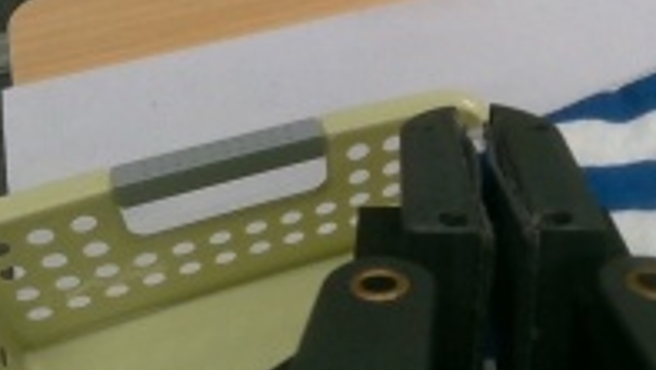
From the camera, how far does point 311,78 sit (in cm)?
40.2

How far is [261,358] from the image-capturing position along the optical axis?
1.030 ft

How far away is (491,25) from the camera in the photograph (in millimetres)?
424

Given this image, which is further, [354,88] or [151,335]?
[354,88]

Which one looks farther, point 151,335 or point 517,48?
point 517,48

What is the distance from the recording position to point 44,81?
40.0 centimetres

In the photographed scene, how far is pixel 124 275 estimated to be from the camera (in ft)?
0.993

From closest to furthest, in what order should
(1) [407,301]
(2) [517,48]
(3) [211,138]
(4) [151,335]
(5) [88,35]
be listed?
1. (1) [407,301]
2. (4) [151,335]
3. (3) [211,138]
4. (2) [517,48]
5. (5) [88,35]

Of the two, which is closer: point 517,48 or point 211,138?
point 211,138

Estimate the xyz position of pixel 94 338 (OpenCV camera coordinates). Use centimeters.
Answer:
(-9.7, 6.4, 32.1)

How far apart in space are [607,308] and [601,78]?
0.363 m

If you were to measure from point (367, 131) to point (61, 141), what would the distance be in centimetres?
17.9

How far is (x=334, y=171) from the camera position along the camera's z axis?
0.295m

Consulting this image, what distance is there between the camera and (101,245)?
293 millimetres

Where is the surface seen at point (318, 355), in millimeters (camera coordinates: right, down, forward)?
(-1, 14, 64)

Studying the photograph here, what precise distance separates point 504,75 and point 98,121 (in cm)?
22.1

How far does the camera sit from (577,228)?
7.7 centimetres

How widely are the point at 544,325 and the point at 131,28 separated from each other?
1.370 feet

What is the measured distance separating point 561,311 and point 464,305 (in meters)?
0.011

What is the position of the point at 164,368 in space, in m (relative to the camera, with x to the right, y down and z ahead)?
(-0.066, 0.075, 0.313)

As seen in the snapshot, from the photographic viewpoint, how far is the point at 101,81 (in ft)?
1.312

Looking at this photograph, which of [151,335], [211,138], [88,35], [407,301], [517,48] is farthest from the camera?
[88,35]

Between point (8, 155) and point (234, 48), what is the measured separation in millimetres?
128
